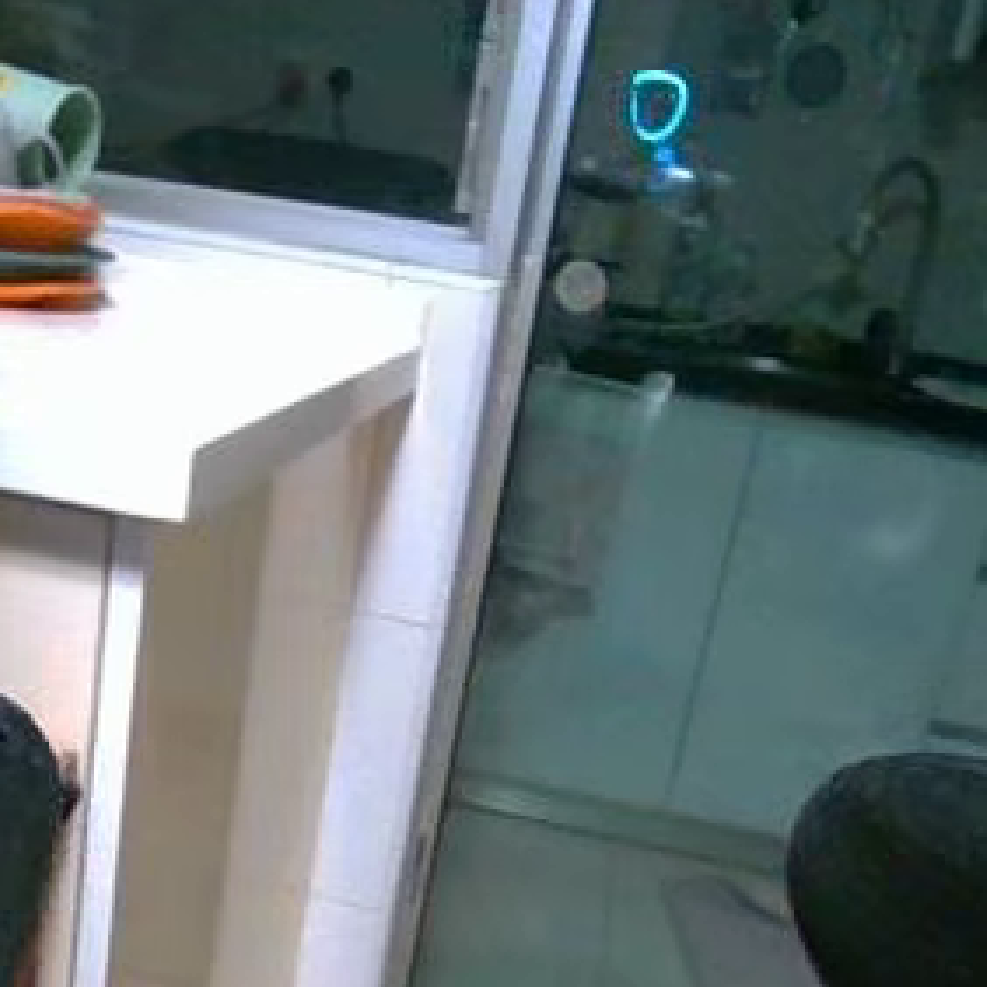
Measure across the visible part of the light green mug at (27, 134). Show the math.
Actual size ≈ 6.3 cm
Endpoints: (18, 166), (44, 79)
Apparent size = sqrt((44 - 18)^2 + (166 - 79)^2) = 91 px
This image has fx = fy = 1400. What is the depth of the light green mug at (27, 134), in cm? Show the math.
Distance = focal length * actual size / apparent size = 1400 * 6.3 / 91 = 96.9 cm
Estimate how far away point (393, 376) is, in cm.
97.3
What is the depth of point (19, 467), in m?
0.608
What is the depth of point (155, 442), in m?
0.592
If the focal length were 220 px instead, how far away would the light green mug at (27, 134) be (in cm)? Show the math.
Distance = focal length * actual size / apparent size = 220 * 6.3 / 91 = 15.2 cm
